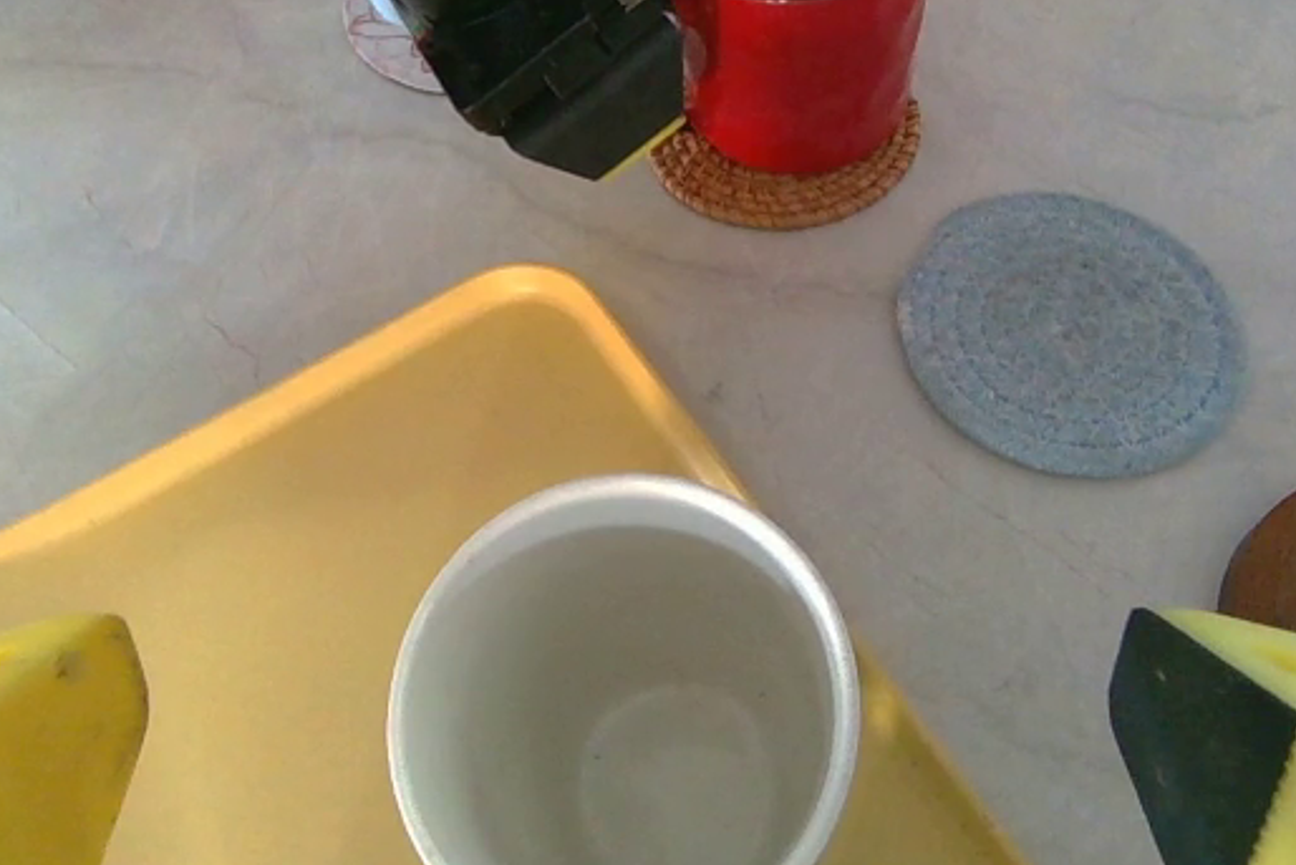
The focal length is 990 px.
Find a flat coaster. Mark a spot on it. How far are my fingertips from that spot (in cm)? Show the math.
Where the fingertips would meet: pixel (629, 664), depth ≈ 9.3 cm
Flat coaster: pixel (1072, 334), depth ≈ 31.4 cm
Forward = object depth − fingertip depth = 31.4 − 9.3 = 22.1 cm
Right of the fingertips ≈ 14.5 cm
Down from the fingertips ≈ -2.1 cm
Distance = √(forward² + right² + down²) = √(22.1² + 14.5² + (-2.1)²) = 26.5 cm
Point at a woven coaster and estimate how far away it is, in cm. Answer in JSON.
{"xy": [792, 182], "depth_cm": 36.9}
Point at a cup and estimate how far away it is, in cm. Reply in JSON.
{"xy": [803, 3], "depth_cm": 29.7}
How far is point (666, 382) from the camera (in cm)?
33.3
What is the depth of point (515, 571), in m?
0.20
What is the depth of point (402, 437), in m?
0.33
